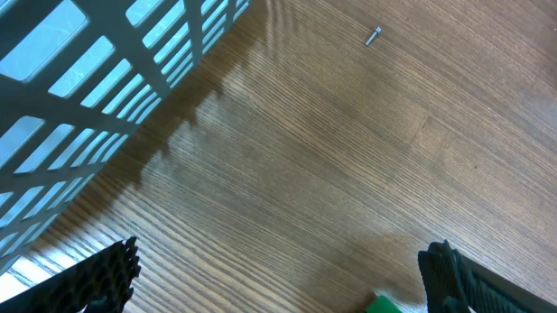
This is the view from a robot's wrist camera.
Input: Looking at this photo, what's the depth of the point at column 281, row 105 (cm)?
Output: 28.1
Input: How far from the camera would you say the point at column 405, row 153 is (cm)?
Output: 30.1
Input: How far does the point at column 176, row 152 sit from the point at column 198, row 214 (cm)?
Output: 5.9
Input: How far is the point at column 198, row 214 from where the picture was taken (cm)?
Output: 26.5
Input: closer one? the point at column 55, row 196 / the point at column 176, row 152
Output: point at column 55, row 196
